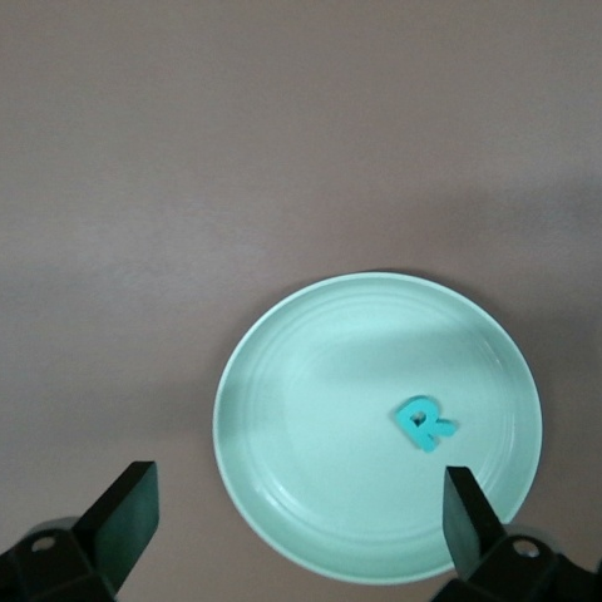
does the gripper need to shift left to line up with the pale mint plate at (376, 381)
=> no
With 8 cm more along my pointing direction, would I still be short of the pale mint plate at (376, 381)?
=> yes
